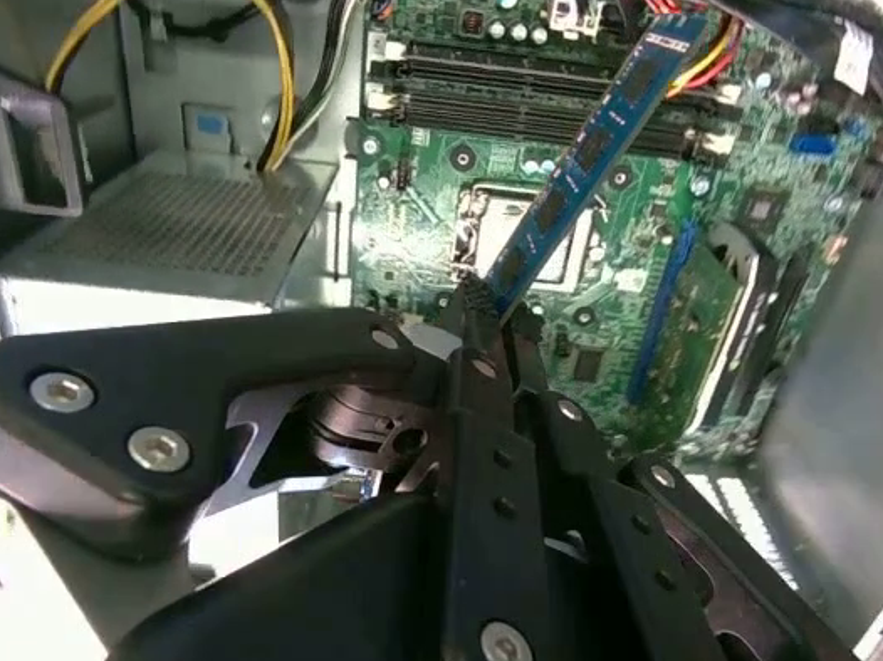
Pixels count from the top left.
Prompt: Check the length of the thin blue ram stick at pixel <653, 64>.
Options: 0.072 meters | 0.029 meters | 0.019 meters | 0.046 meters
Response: 0.072 meters

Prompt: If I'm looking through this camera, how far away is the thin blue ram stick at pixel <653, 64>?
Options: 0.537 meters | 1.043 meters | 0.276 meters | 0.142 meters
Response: 0.142 meters

